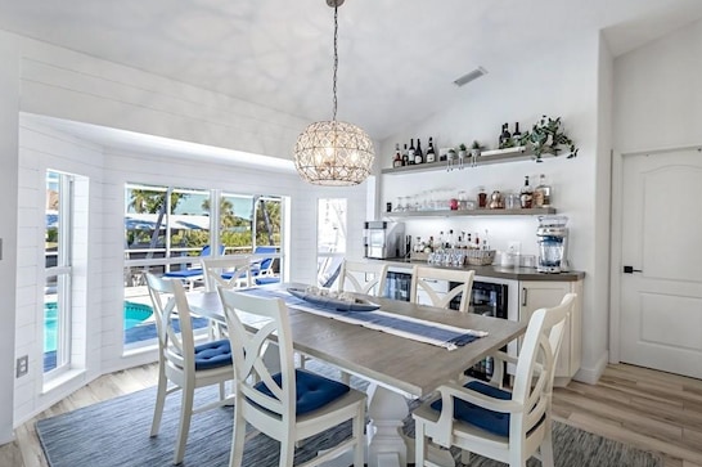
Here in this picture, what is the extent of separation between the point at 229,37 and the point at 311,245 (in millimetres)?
2933

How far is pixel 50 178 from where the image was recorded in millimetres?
3140

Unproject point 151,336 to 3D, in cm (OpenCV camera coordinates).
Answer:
(-209, 107, 407)

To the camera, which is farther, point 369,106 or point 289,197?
point 289,197

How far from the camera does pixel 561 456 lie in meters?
2.25

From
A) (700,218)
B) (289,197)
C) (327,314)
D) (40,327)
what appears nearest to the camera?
(327,314)

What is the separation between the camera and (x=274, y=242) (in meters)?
5.05

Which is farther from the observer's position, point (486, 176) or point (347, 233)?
point (347, 233)

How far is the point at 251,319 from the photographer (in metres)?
2.11

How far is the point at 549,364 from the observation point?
1.60m

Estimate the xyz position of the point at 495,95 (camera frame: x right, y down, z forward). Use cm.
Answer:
(150, -143, 395)

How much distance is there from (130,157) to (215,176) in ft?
2.80

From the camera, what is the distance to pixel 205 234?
4288 mm

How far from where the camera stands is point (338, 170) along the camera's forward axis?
2.36m

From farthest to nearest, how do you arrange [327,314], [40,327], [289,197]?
[289,197] → [40,327] → [327,314]

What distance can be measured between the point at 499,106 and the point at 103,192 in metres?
3.88

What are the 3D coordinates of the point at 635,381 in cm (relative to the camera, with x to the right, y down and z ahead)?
(252, 131, 335)

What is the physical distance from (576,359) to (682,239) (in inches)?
60.0

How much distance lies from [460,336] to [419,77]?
2768 millimetres

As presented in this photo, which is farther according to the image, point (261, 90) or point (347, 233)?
point (347, 233)

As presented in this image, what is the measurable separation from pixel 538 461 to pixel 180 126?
3.39m

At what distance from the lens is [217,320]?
7.32ft

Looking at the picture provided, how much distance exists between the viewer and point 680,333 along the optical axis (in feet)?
11.5
